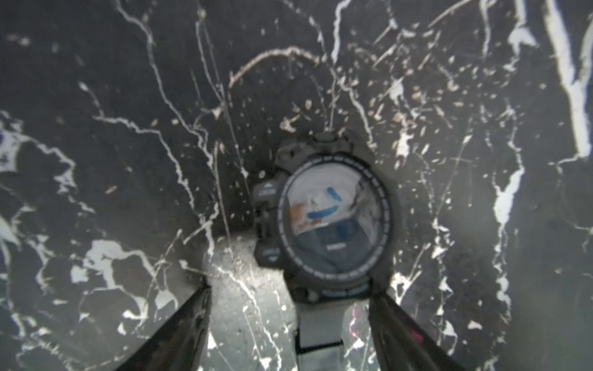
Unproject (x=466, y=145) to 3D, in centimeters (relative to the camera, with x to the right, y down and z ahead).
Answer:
(7.8, -1.6, 9.3)

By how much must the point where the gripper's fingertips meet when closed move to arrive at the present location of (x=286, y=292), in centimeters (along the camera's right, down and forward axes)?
(-0.3, -0.2, 0.2)

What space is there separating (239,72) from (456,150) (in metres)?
0.097

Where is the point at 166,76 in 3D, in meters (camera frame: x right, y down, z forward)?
(-0.042, -0.033, 0.070)

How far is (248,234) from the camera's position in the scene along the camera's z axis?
0.087m

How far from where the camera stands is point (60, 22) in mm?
62

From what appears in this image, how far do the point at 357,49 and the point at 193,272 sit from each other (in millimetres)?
105

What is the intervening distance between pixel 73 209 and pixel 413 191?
137 mm

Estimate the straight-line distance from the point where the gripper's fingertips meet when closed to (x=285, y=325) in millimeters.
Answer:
17

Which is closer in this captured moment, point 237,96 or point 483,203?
point 237,96

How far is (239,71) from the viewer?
0.237 ft

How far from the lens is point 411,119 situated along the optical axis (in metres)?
0.086

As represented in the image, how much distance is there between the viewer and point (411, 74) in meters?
0.081

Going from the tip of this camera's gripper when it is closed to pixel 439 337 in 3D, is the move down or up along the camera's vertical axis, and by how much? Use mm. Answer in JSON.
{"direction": "down", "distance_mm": 36}

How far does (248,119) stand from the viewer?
0.251 feet

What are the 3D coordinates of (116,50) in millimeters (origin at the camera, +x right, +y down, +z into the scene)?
(-56, -39, 66)

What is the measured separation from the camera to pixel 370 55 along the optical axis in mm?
77

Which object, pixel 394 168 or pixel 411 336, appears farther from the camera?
pixel 394 168

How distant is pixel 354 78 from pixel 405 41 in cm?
2.3

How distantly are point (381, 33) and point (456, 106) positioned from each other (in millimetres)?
44

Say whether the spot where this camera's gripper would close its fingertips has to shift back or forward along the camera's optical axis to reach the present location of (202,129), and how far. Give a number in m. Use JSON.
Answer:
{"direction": "back", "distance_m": 0.020}

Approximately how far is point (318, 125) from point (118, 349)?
0.419 ft

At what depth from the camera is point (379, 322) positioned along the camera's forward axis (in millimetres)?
86

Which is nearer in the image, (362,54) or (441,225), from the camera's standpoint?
(362,54)

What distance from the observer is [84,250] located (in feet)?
0.263
